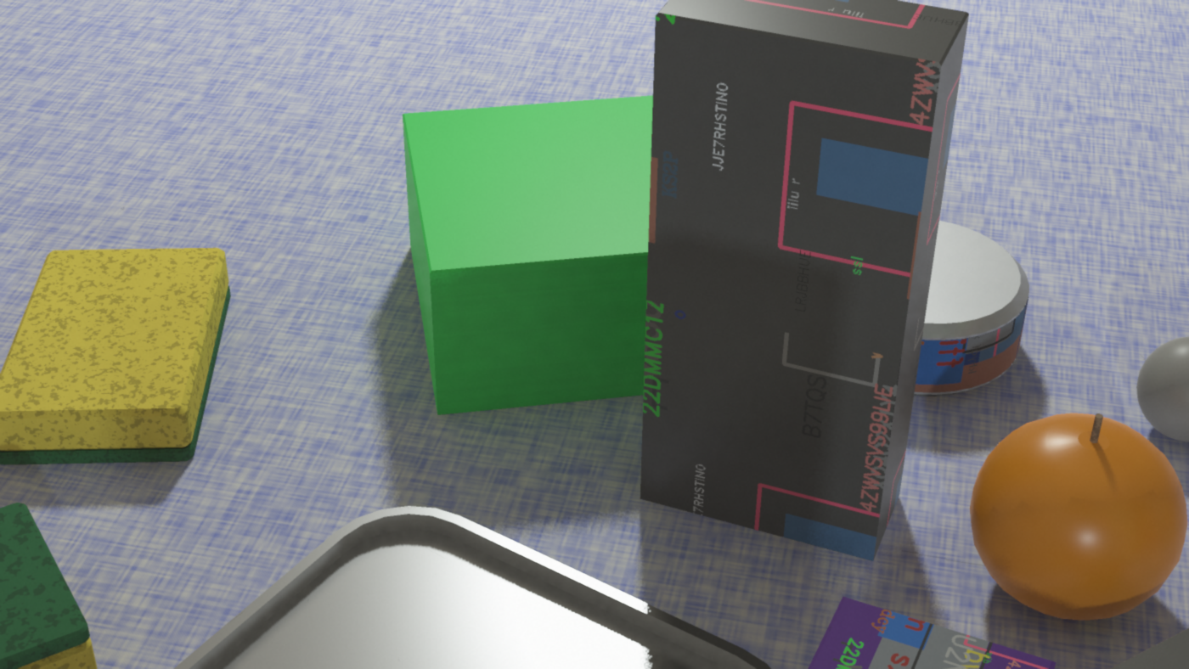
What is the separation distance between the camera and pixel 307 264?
2.479 ft

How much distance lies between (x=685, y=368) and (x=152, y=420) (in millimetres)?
198

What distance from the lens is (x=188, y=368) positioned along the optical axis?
0.652 m

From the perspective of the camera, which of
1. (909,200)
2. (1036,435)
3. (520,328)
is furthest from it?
(520,328)

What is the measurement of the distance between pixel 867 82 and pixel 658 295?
0.359ft

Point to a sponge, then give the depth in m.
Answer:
[114, 356], 0.658 m

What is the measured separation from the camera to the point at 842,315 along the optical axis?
0.553 metres

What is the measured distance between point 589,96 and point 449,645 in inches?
15.43

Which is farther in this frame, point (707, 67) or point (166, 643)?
point (166, 643)

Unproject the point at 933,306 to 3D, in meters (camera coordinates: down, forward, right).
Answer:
(-0.011, 0.672, 0.131)

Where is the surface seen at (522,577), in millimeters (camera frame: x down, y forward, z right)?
(83, 592, -24)

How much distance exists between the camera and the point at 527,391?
2.197 feet

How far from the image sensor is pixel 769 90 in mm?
519

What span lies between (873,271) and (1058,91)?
15.76 inches

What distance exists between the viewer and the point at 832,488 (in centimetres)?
59.3

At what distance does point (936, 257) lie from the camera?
27.55 inches

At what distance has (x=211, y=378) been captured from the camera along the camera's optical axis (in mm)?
684
